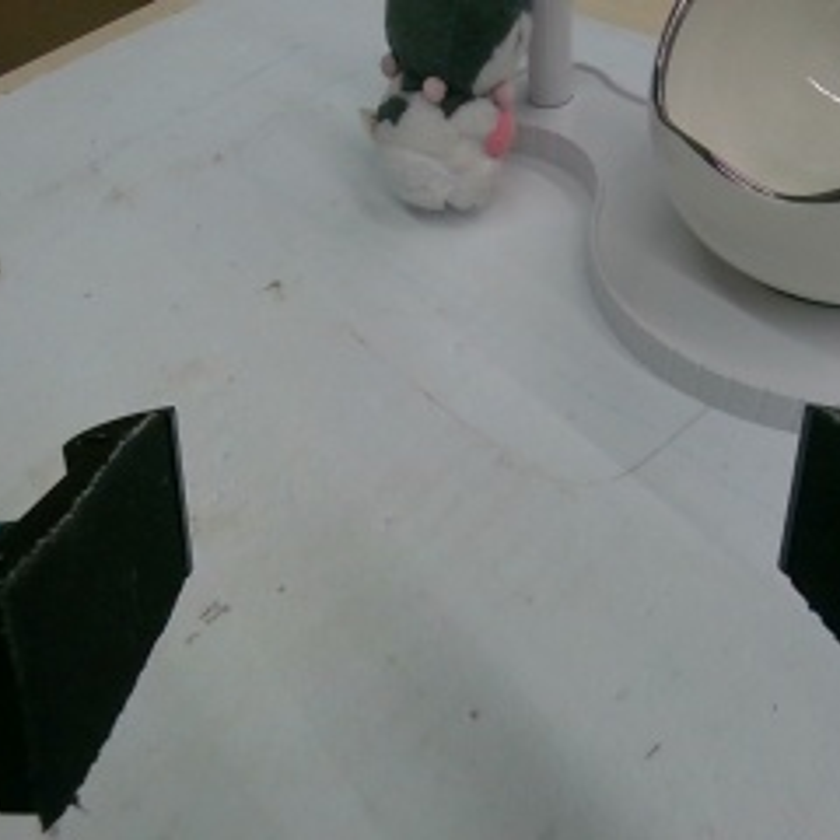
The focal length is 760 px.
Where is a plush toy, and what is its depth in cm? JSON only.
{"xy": [439, 124], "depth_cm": 29.3}
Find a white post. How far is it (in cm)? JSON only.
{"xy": [551, 89], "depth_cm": 34.0}
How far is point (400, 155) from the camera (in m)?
0.30
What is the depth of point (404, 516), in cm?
23.7
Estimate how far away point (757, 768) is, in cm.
17.8
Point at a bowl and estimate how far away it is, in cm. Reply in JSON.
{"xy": [824, 131], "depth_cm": 26.9}
